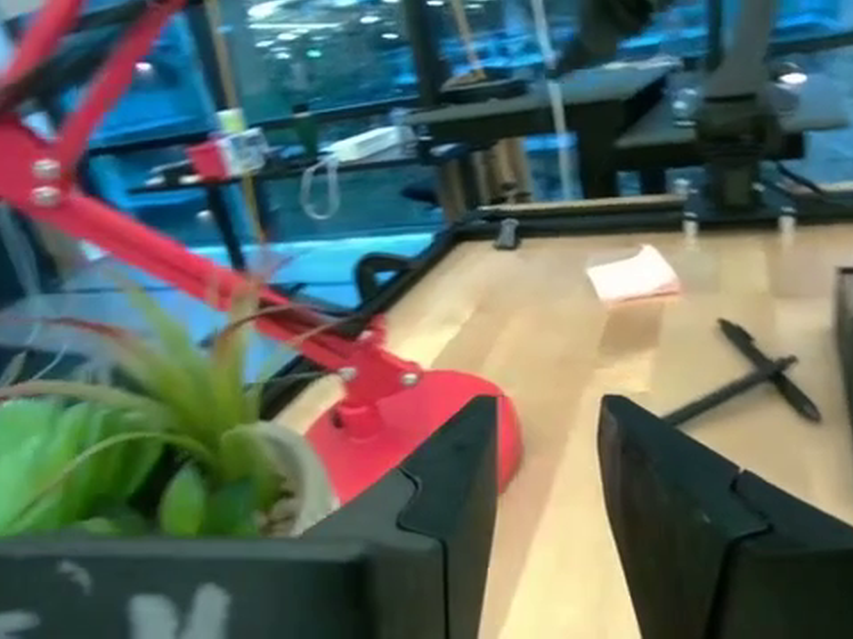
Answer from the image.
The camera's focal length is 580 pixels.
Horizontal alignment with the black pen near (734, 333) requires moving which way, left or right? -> Confirmed: right.
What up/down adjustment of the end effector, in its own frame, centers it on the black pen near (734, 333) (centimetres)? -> In the gripper's own frame, the vertical correction needed to align with the black pen near (734, 333) is 11.3 centimetres down.
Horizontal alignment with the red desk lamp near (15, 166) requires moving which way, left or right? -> Confirmed: left.
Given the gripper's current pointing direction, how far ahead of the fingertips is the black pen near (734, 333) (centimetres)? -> 34.3 centimetres or so.
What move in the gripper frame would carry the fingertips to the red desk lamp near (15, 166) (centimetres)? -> The gripper should go 24.5 centimetres to the left, 3.2 centimetres up and 19.2 centimetres forward.
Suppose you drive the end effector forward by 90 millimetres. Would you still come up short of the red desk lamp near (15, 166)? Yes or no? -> yes
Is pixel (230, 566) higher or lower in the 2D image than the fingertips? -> Pixel (230, 566) is lower in the 2D image.
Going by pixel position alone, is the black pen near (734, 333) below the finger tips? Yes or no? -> No.
